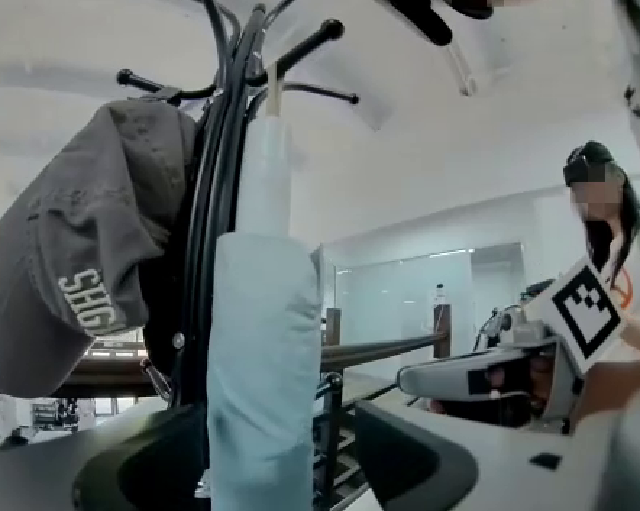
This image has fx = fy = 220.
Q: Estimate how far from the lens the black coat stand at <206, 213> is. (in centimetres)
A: 15.5 cm
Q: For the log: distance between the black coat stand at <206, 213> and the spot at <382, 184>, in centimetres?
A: 275.7 cm
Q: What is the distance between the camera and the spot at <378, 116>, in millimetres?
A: 2793 mm
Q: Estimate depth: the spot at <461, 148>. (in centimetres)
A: 204.5 cm
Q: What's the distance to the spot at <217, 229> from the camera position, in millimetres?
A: 156 mm
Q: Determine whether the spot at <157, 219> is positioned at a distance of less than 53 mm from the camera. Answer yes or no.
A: No
